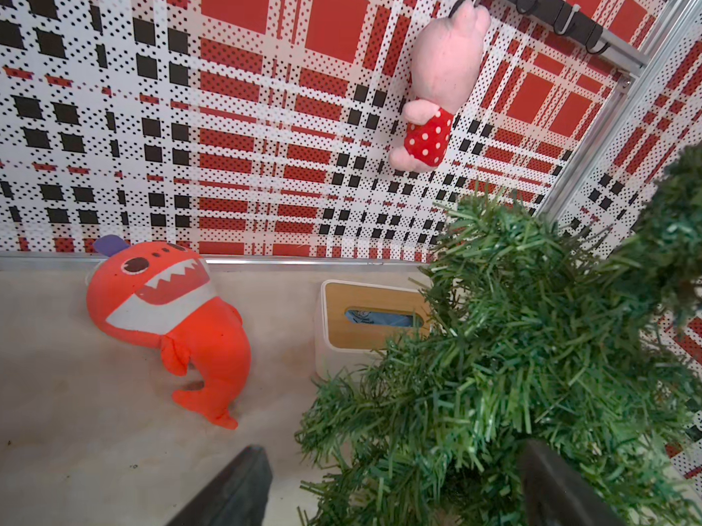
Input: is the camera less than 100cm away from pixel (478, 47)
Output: Yes.
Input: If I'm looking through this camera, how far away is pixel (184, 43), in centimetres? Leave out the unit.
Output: 41.8
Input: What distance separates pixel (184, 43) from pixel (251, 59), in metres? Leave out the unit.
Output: 0.072
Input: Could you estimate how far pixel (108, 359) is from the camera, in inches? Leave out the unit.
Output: 15.9
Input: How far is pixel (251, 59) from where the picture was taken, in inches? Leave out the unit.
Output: 17.4
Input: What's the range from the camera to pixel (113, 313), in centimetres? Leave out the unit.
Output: 36.2
